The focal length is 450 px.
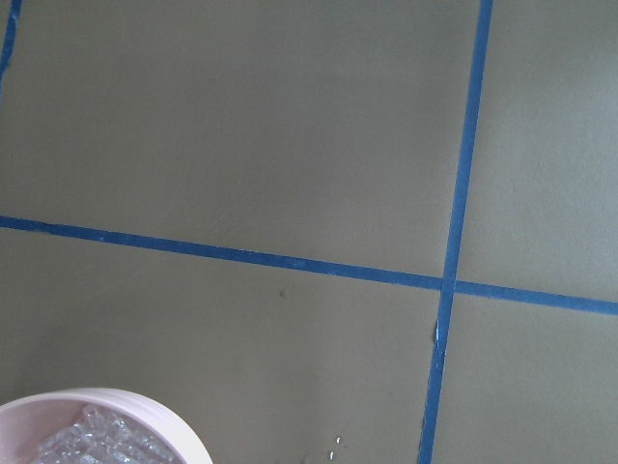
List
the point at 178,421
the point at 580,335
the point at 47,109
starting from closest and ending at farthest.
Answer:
1. the point at 178,421
2. the point at 580,335
3. the point at 47,109

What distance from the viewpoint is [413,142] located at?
1.193 ft

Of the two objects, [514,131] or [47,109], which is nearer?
[514,131]

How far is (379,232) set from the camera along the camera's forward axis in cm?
36.3

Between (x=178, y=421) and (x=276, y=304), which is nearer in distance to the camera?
(x=178, y=421)

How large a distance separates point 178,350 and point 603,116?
1.287 ft

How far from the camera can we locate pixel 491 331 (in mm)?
355

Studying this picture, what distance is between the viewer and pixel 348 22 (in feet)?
1.217

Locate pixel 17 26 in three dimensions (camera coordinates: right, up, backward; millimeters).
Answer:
(-256, 179, -389)

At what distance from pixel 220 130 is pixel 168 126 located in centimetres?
4.5

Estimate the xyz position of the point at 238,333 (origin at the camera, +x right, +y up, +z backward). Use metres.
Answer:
(-0.058, -0.084, -0.366)

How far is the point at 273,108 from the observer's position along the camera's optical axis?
372 mm

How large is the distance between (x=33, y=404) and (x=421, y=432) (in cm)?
28.0

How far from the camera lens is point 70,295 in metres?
0.376

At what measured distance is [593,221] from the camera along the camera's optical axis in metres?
0.353

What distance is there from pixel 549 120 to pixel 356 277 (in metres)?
0.200

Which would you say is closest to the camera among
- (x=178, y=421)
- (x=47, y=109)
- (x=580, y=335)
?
(x=178, y=421)

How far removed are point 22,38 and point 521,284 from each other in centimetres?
47.1

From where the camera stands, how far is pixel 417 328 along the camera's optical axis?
0.358 m

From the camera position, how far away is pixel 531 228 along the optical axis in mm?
355

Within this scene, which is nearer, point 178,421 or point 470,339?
point 178,421

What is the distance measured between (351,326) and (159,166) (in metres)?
0.207

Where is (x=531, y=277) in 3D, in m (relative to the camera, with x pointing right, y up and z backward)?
(0.176, -0.038, -0.354)
